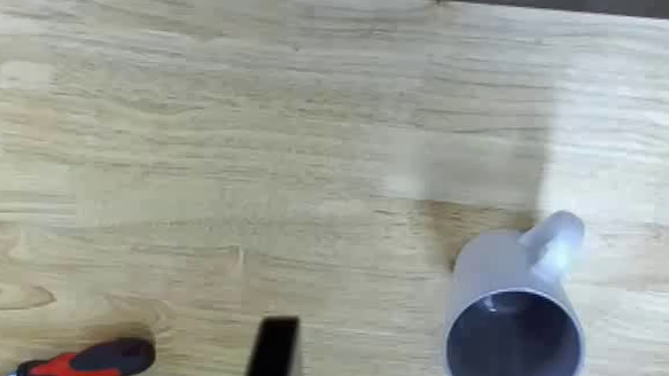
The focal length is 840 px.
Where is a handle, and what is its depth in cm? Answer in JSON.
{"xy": [550, 241], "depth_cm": 51.2}
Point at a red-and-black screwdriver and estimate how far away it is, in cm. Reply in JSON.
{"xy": [117, 358], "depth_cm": 64.2}
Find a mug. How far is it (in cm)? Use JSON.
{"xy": [514, 333], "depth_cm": 60.0}
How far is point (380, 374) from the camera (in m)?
0.66
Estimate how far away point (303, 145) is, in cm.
59.9
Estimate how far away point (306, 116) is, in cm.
59.1
